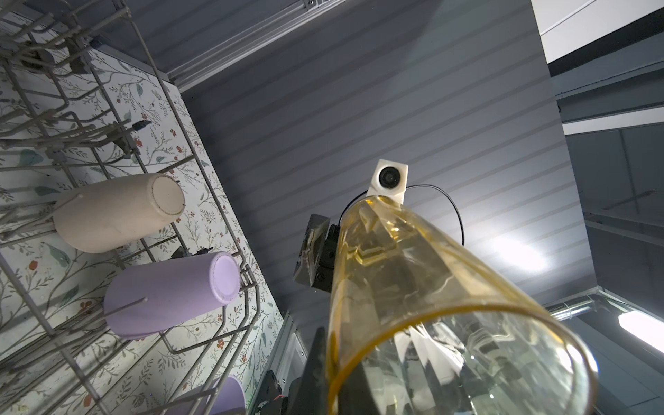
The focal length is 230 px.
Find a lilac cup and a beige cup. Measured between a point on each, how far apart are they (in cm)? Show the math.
Lilac cup: at (168, 294), depth ≈ 26.4 cm
Beige cup: at (114, 212), depth ≈ 24.9 cm
Offset in the image plane ≈ 9.9 cm
Depth offset = 26.4 − 24.9 = 1.5 cm
Distance = √(offset in the image plane² + depth offset²) = √(9.9² + 1.5²) = 10.0 cm
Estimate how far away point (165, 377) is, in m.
0.343
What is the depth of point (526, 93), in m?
0.621
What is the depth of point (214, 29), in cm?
56.7
